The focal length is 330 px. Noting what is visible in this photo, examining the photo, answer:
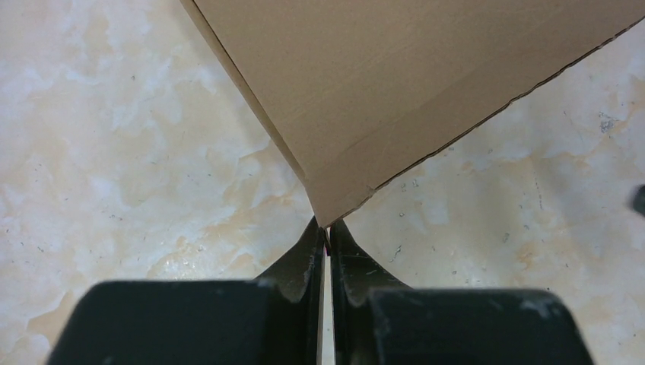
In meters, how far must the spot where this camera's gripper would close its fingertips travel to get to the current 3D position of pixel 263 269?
0.06

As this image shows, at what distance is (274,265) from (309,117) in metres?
0.11

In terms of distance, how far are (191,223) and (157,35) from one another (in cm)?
11.2

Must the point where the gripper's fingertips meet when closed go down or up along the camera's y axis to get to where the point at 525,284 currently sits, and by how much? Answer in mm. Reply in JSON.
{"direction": "down", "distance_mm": 37}

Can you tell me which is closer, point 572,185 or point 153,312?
point 153,312

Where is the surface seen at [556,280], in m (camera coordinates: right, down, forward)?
(0.127, 0.054, 0.180)

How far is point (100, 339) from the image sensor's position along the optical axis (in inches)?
1.19

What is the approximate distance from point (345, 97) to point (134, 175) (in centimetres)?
12.8

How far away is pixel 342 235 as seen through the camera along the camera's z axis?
11.8 cm

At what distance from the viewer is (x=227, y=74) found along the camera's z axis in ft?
0.62

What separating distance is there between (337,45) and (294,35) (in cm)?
2.5

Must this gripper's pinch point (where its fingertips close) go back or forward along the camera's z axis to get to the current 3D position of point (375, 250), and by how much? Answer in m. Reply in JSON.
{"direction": "forward", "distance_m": 0.033}

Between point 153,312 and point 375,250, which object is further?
point 375,250

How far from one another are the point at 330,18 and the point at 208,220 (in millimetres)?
131

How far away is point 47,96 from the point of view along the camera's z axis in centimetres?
18.9

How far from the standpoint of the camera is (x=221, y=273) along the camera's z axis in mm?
183

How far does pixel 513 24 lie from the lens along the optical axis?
0.17 m

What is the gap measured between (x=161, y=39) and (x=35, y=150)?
97 millimetres

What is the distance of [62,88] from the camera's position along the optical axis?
0.19m

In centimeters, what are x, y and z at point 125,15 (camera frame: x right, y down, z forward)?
(-11.9, -9.8, 19.1)

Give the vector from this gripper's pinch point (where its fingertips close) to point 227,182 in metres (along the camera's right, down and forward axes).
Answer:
(-0.056, -0.019, 0.036)

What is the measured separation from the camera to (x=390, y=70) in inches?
7.05

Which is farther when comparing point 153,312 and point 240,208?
point 240,208

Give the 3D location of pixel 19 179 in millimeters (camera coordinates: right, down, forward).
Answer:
(-177, -2, 186)

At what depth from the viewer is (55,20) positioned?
0.19m
